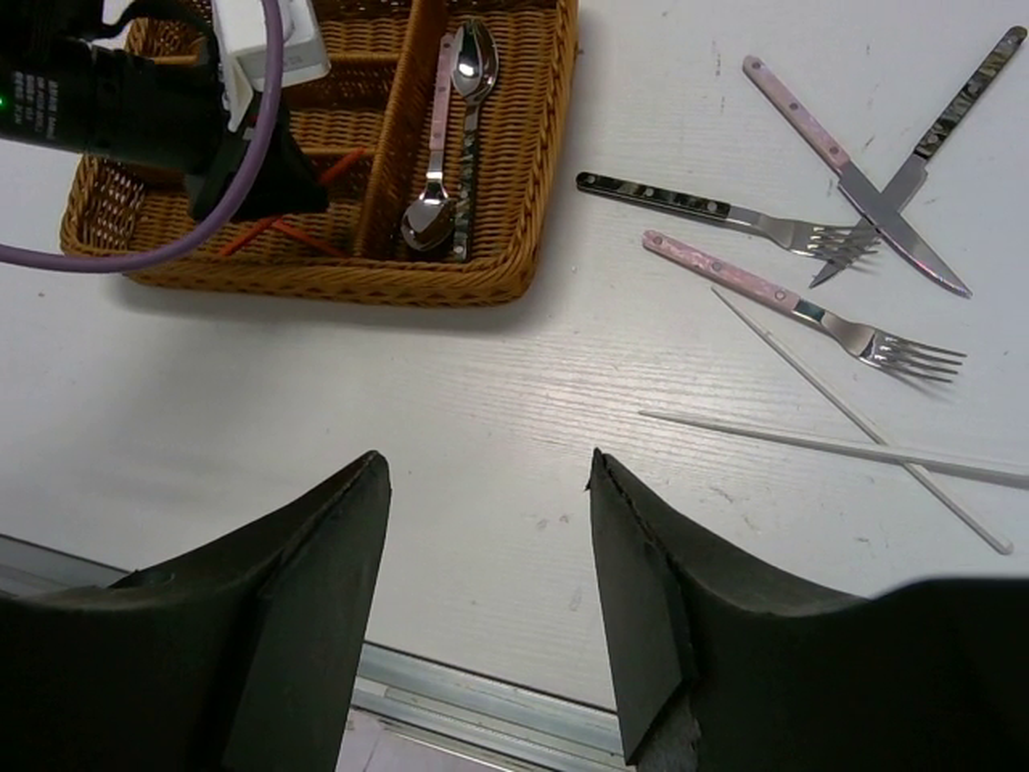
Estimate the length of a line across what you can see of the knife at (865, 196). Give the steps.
Actual size ~ 22.7 cm
Edge pixels: (744, 62), (953, 292)
Size in pixels = sqrt((953 - 744)**2 + (292 - 62)**2) = 311 px
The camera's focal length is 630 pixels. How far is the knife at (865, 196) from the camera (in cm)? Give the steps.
Depth = focal length * actual size / size in pixels = 630 * 22.7 / 311 = 46.0 cm
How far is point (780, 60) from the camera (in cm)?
47.4
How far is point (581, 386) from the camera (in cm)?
44.1
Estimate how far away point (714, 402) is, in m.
0.418
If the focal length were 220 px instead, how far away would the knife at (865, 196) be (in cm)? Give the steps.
Depth = focal length * actual size / size in pixels = 220 * 22.7 / 311 = 16.1 cm
